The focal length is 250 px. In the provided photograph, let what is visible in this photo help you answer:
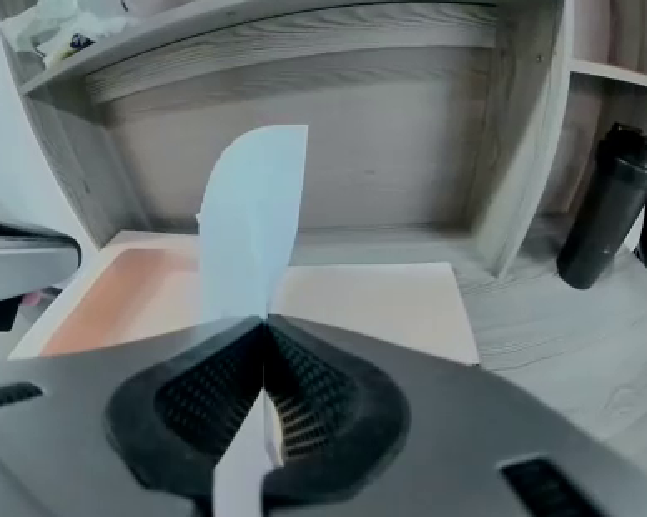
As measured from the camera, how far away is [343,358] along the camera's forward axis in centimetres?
8.1

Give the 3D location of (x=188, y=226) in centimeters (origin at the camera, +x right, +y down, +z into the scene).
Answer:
(-26.4, -5.4, 44.8)

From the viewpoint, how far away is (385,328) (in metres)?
0.304

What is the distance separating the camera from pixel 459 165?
35.4 cm

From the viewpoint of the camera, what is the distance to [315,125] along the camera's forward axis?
0.312 metres

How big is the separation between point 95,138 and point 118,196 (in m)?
0.114

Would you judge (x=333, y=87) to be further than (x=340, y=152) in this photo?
No

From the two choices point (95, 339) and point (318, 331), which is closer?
point (318, 331)

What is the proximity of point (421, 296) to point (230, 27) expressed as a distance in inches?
16.04

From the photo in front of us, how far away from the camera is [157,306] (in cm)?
32.6

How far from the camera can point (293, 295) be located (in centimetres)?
34.3

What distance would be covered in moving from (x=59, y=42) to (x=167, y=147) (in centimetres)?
22.5

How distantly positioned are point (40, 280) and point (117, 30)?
0.257m

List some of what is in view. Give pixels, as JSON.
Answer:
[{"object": "grey wooden desk", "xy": [607, 356]}, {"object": "dark bottle", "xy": [607, 208]}]

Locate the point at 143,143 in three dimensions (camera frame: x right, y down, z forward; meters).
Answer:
(-0.297, -0.182, 0.320)

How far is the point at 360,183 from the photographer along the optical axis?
0.380m

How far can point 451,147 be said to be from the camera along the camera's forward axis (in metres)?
0.334
